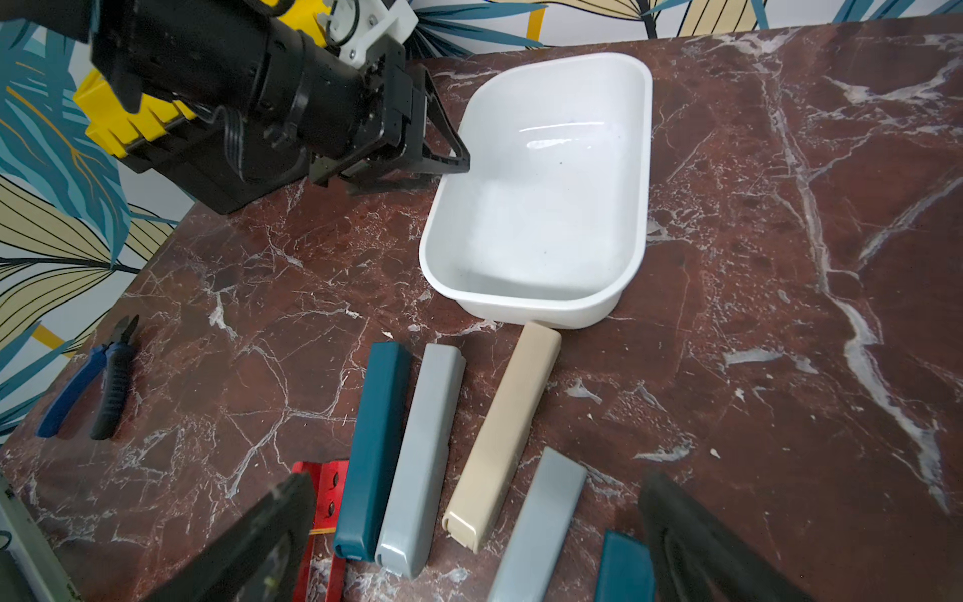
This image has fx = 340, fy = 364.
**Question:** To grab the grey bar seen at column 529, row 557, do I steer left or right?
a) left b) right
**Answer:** b)

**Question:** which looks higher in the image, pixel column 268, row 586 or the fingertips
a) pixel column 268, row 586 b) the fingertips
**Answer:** b)

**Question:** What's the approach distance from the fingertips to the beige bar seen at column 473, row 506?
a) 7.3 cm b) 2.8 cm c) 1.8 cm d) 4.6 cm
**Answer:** a)

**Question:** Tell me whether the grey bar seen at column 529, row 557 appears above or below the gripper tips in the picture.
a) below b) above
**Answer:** a)

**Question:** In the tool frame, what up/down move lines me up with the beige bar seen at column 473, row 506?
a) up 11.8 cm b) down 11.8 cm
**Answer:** b)

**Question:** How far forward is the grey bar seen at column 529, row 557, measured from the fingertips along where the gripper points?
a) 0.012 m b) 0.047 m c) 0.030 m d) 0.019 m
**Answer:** b)

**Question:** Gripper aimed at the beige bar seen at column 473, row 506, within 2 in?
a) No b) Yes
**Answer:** a)

